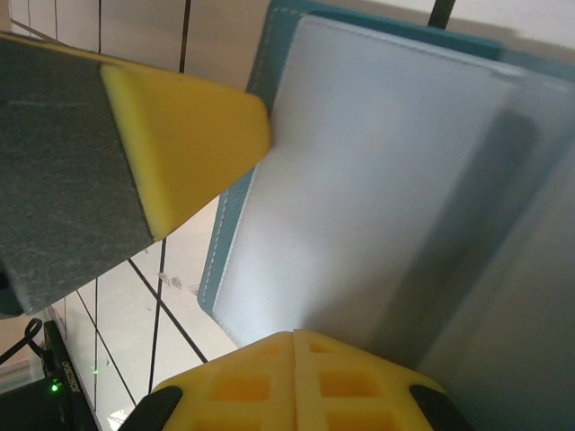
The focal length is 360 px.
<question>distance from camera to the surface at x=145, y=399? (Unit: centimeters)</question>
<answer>around 6.1cm</answer>
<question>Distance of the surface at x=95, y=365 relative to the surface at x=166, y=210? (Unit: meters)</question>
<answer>around 0.300m</answer>
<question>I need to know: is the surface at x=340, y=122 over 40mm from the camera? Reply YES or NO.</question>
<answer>YES</answer>
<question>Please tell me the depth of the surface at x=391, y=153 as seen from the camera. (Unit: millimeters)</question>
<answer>around 75mm</answer>
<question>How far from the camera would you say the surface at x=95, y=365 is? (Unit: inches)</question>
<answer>around 11.9in</answer>
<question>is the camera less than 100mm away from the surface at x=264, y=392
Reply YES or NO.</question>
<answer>YES</answer>
